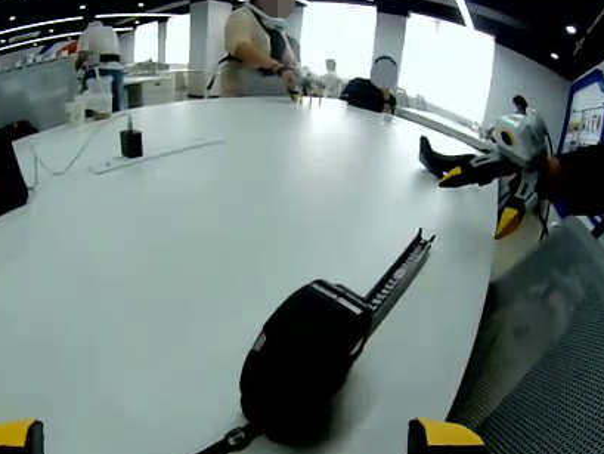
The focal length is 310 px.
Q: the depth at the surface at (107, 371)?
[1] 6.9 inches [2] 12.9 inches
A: [1] 6.9 inches
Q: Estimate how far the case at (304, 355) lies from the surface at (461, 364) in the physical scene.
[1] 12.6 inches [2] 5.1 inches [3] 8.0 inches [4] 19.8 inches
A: [3] 8.0 inches
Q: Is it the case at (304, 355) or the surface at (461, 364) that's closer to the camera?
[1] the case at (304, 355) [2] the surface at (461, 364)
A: [1] the case at (304, 355)
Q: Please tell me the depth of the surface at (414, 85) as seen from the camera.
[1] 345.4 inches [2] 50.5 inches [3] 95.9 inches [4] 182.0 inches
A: [4] 182.0 inches
